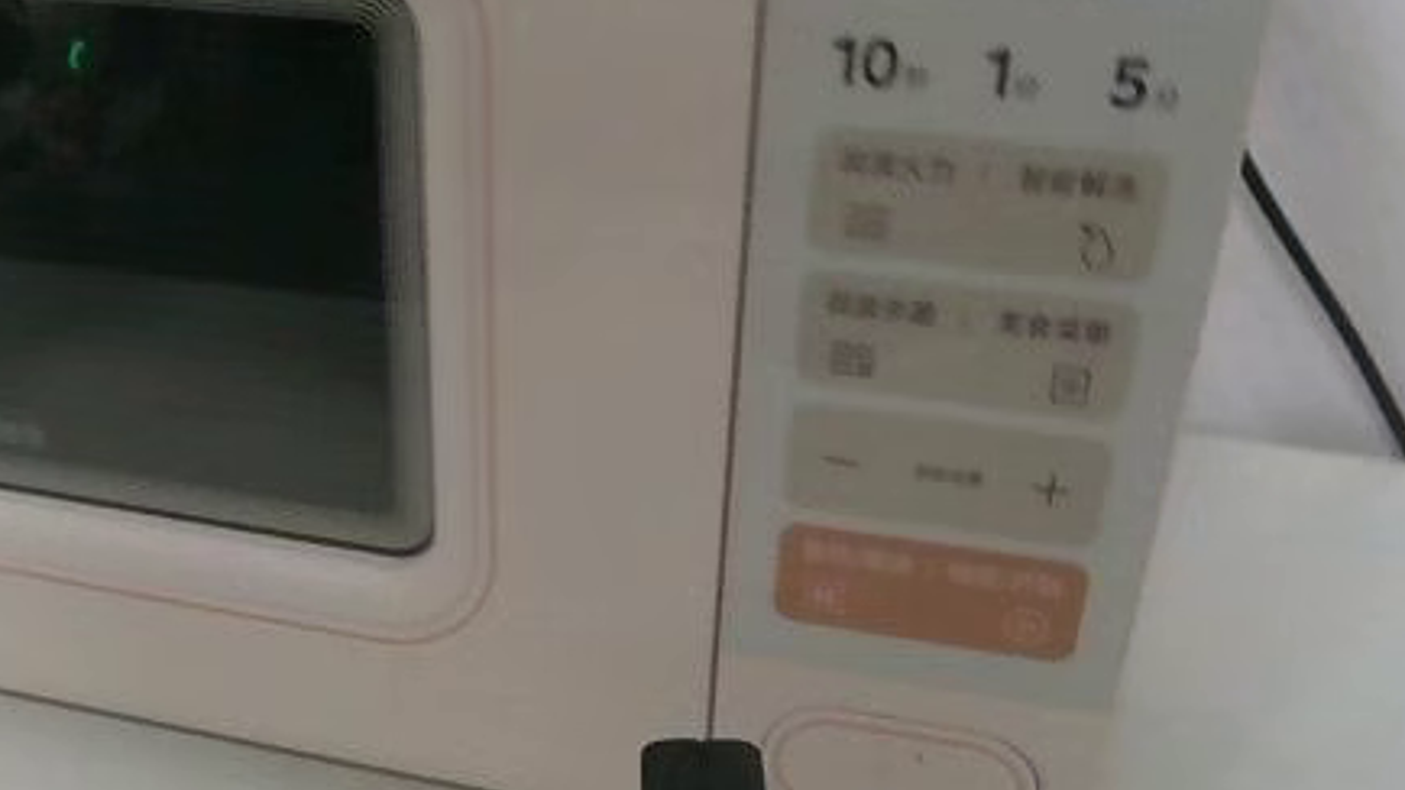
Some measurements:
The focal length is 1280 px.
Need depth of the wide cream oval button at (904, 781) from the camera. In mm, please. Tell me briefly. Roughly 268 millimetres from the viewpoint.
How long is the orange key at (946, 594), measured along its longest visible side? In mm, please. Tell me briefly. Around 58 millimetres long.
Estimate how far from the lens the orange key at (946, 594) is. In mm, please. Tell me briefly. About 249 millimetres.
